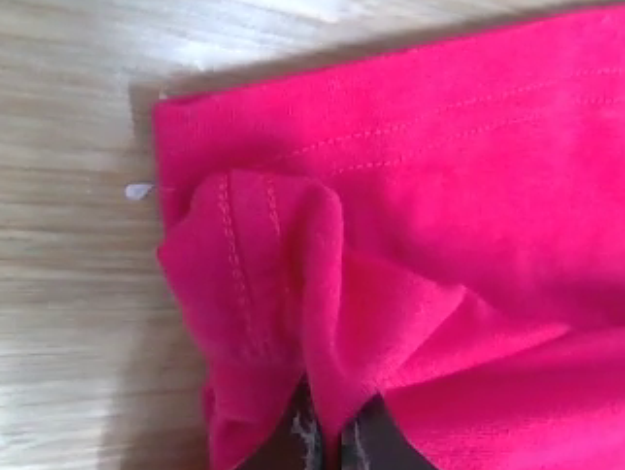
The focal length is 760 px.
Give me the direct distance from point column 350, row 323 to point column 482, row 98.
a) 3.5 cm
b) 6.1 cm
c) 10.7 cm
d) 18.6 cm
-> b
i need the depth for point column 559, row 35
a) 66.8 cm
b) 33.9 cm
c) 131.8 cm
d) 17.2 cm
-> d
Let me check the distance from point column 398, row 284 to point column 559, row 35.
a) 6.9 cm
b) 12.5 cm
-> a
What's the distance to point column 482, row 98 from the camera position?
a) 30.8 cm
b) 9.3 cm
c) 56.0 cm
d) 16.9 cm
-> d
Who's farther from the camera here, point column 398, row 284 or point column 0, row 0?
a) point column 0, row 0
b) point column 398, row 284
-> b
